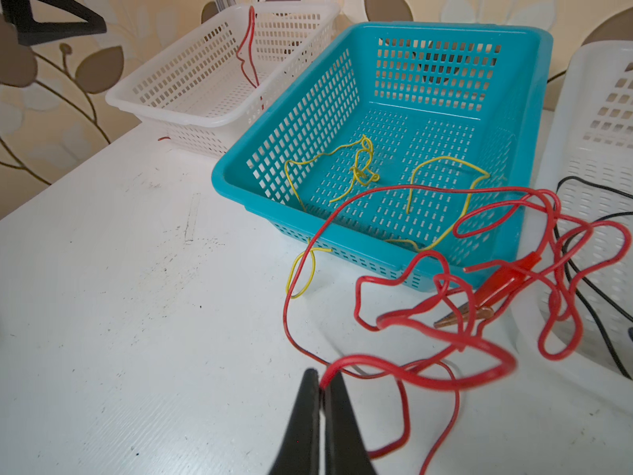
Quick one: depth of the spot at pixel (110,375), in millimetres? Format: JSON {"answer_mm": 281}
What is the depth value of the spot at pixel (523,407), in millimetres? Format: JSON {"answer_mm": 208}
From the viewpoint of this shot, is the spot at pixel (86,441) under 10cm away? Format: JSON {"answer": false}
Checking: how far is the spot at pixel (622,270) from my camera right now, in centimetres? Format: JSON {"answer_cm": 24.0}
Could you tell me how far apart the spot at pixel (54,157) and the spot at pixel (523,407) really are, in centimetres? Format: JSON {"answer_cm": 80.6}
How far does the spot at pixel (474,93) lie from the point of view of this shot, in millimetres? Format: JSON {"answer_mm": 371}
